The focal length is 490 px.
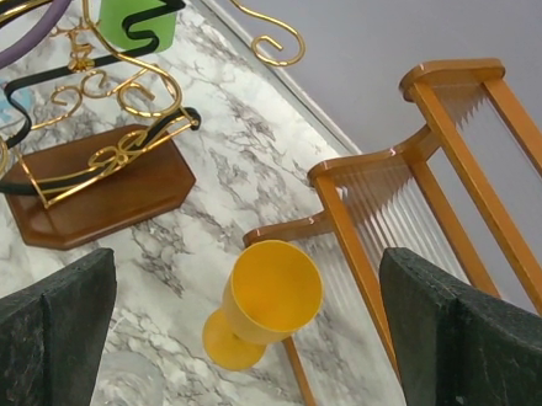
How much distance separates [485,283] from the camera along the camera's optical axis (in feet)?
1.594

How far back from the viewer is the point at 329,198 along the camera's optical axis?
1.607 feet

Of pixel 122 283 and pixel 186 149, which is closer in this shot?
pixel 122 283

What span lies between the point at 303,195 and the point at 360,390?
0.871ft

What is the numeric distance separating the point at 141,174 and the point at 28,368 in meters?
0.535

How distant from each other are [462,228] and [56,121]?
515 millimetres

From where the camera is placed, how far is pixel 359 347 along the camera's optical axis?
23.18 inches

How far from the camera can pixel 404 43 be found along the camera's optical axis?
2.035 ft

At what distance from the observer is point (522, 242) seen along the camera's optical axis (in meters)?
0.349

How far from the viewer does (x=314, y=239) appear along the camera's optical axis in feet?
2.136

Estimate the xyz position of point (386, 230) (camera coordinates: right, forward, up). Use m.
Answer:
(0.122, 0.513, -0.029)

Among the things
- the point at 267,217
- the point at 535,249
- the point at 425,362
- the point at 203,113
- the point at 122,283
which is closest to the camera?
the point at 425,362

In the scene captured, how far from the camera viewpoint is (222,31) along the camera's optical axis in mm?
814

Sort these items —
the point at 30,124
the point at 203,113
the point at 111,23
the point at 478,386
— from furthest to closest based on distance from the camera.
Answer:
the point at 203,113
the point at 111,23
the point at 30,124
the point at 478,386

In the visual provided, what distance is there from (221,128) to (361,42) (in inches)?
9.13

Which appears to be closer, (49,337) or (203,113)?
(49,337)

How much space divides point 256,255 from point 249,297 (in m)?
0.058

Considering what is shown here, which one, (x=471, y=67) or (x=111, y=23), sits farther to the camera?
(x=111, y=23)

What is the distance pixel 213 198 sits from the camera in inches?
25.25

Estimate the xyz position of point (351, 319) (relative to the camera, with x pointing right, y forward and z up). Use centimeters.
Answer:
(10.0, 60.5, -14.5)

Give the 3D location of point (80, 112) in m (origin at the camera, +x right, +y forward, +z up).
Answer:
(-0.258, 0.653, 0.123)

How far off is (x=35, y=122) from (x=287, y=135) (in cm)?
34.9

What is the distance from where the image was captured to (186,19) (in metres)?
0.805
